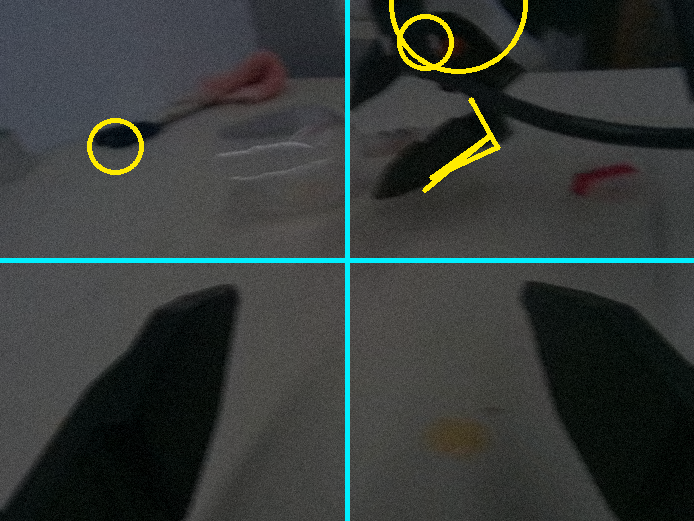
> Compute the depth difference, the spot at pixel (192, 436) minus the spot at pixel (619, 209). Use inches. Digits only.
-6.8
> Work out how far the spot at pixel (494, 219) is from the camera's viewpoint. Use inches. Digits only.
10.1
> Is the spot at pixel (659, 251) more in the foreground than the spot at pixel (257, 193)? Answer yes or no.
Yes
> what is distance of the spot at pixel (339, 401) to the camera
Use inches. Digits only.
6.5
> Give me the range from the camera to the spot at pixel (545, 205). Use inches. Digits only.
10.3
